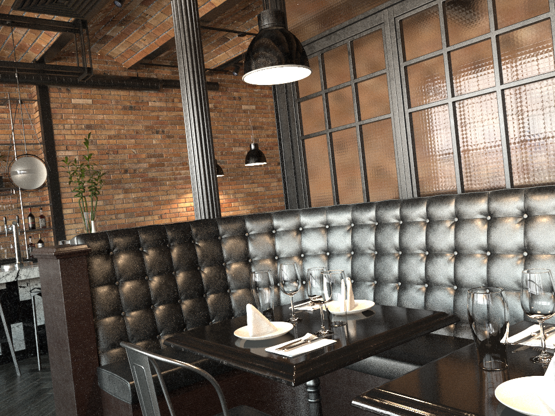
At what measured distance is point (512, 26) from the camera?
9.24ft

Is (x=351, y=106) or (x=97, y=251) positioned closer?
(x=97, y=251)

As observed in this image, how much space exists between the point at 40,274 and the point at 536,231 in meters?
2.63

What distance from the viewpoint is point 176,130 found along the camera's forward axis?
325 inches

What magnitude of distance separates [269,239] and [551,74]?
1.87 metres

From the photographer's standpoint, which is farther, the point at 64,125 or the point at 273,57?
the point at 64,125

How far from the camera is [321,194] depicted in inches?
163

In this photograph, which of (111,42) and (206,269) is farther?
(111,42)

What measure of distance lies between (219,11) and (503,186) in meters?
4.12

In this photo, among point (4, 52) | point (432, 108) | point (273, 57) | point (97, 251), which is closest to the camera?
point (273, 57)

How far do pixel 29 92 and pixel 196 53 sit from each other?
4481mm

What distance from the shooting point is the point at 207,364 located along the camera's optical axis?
2687mm

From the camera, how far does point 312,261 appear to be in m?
3.35

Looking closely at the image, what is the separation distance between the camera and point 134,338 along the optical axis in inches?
116

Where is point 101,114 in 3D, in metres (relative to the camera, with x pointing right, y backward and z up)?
(-2.52, -7.55, 1.35)

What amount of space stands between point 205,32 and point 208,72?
52.8 inches

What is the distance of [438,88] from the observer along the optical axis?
10.6 ft

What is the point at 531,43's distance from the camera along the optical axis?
9.06ft

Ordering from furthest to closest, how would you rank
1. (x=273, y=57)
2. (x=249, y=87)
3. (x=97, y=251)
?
(x=249, y=87) → (x=97, y=251) → (x=273, y=57)

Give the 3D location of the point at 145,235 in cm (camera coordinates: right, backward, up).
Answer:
(-79, -314, -17)

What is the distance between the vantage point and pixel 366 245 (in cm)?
314

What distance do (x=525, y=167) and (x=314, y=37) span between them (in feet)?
6.23

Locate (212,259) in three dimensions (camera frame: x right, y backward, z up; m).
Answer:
(-0.41, -3.34, -0.33)
